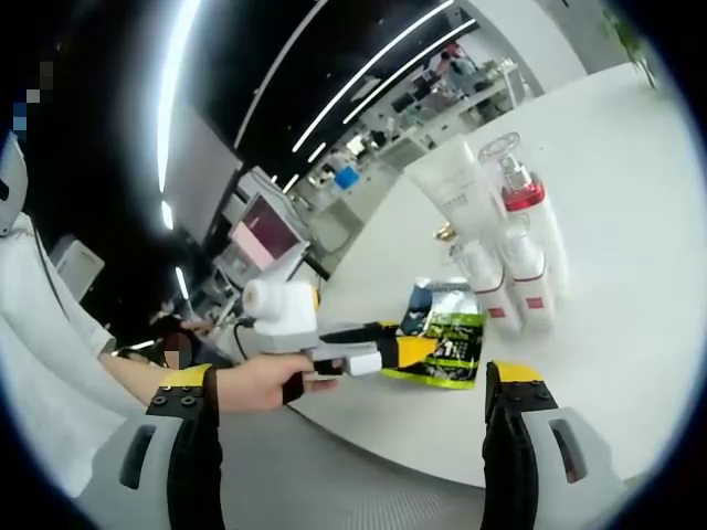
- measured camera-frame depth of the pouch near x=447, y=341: 25.0 centimetres
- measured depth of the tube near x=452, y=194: 17.7 centimetres
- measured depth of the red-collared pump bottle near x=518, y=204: 13.9 centimetres
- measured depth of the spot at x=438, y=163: 16.7 centimetres
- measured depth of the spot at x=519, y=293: 15.0 centimetres
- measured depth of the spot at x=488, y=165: 14.4 centimetres
